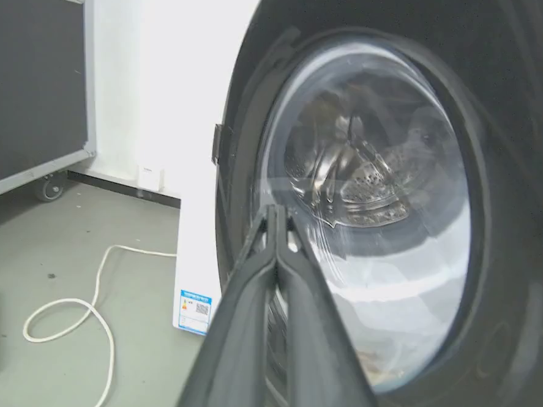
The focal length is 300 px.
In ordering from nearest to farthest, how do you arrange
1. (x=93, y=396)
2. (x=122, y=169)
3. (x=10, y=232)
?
(x=93, y=396)
(x=10, y=232)
(x=122, y=169)

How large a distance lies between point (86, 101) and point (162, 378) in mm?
952

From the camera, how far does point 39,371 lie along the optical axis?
571 mm

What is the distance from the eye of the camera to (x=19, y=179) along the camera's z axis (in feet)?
2.949

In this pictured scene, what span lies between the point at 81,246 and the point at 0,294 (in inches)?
9.00

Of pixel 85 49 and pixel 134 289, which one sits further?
pixel 85 49

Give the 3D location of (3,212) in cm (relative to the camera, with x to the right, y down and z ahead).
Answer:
(-89.7, 2.9, 101.0)

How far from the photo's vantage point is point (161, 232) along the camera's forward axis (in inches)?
40.50

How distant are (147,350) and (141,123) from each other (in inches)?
30.89

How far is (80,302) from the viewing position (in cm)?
72.4

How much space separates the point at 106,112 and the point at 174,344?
87.2 centimetres

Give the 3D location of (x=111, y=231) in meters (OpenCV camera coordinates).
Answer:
(-0.522, 0.093, 0.998)

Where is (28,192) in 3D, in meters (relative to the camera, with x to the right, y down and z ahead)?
(-0.886, -0.040, 1.102)

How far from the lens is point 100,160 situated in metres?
1.196

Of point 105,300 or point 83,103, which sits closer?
point 105,300

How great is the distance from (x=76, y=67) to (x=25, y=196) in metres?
0.518

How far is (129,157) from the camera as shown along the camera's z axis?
3.827ft

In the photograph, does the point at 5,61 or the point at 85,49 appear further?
the point at 85,49

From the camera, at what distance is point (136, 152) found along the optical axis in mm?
1151

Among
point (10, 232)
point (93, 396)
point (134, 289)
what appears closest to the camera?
point (93, 396)

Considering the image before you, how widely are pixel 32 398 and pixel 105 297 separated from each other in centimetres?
25.3

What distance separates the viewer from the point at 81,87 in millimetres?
1023

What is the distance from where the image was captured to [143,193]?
3.990 ft
